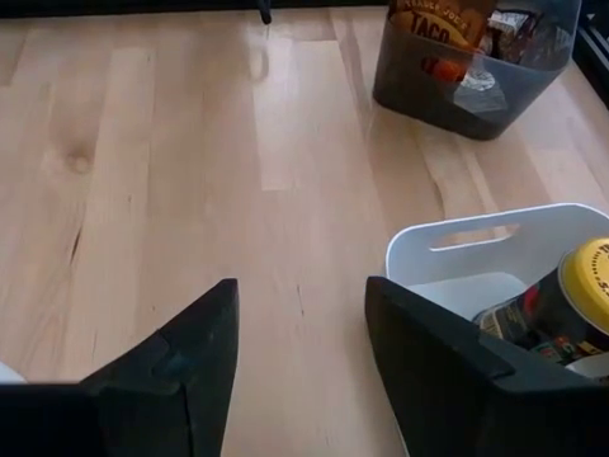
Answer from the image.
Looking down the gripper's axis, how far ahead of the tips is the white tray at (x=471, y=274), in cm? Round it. approx. 17 cm
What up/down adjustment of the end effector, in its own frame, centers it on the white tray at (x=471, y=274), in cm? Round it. 8 cm down
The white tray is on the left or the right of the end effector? right
